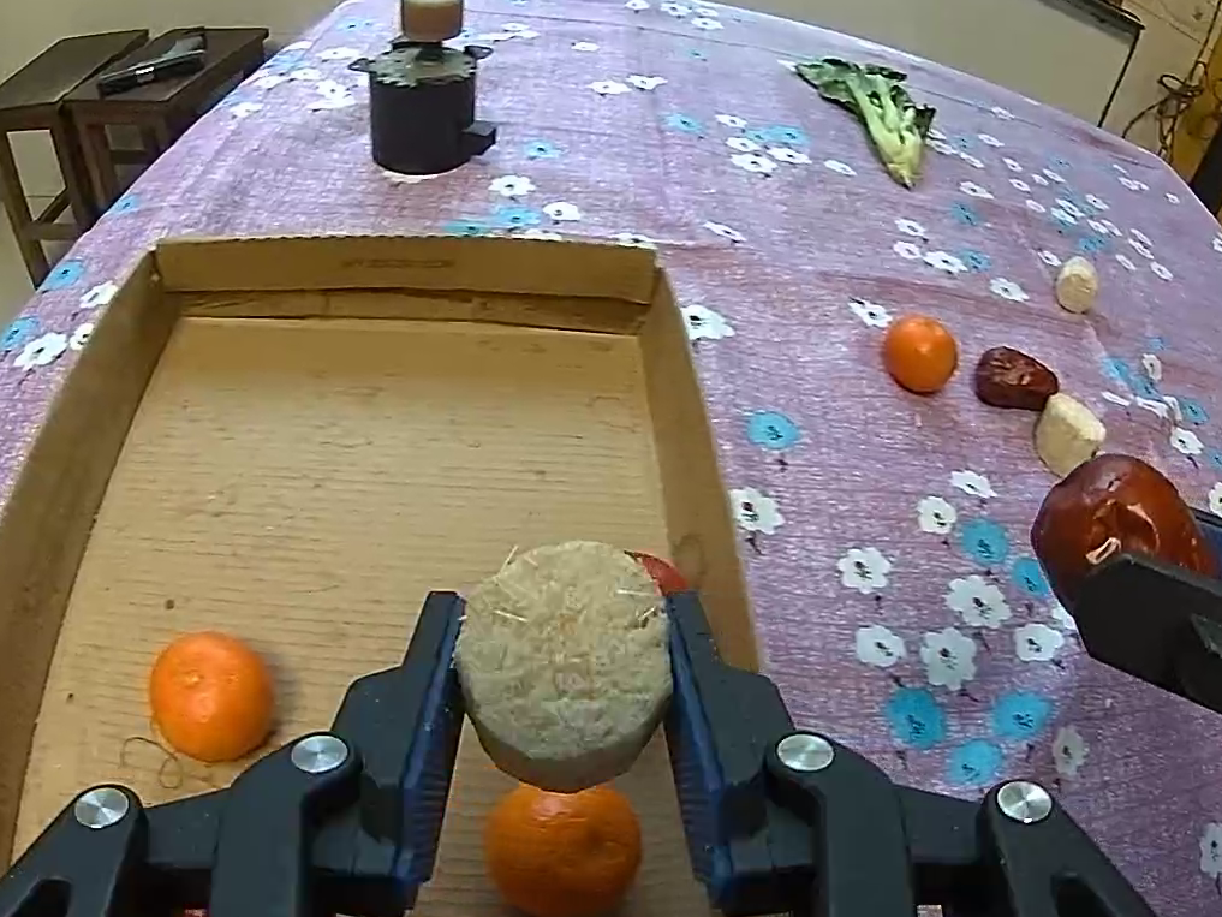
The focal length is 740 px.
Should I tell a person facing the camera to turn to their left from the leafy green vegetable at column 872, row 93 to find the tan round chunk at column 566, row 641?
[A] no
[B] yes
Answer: A
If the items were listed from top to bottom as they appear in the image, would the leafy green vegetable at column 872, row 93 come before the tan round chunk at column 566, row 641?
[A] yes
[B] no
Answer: A
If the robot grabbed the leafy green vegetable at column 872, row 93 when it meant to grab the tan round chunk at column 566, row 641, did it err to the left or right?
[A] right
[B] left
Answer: A
